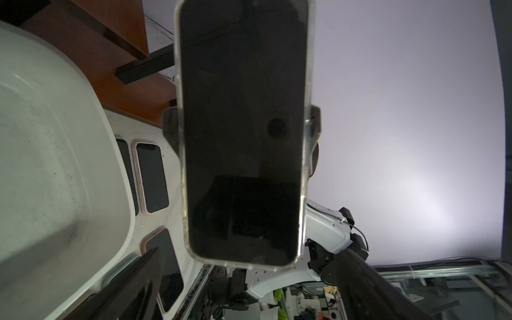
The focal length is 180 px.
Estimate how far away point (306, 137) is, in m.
0.098
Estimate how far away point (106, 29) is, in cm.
20.7
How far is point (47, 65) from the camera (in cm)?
22.9
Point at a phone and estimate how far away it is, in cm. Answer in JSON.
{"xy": [242, 48], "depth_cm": 9.3}
